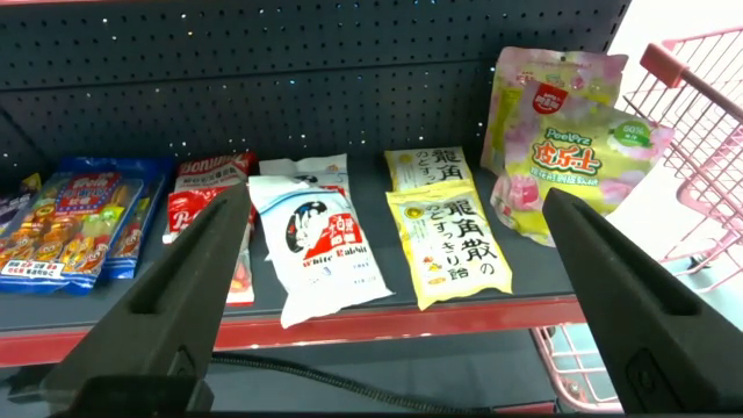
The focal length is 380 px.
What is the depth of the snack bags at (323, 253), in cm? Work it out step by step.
Actual size ≈ 16.9 cm
Opposite edges: (305, 181), (337, 310)
Apparent size = sqrt((337 - 305)^2 + (310 - 181)^2) = 133 px
Depth = focal length * actual size / apparent size = 380 * 16.9 / 133 = 48.3 cm
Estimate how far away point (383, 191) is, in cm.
56.8
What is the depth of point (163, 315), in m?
0.078
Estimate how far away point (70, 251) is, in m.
0.470
